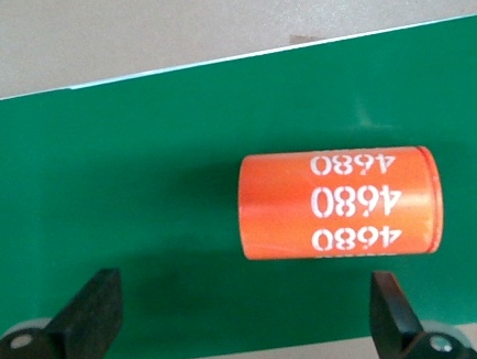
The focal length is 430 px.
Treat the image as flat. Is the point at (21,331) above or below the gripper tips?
below
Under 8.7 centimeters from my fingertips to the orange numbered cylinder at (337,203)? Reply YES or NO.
YES
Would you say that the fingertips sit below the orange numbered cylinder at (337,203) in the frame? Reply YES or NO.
YES
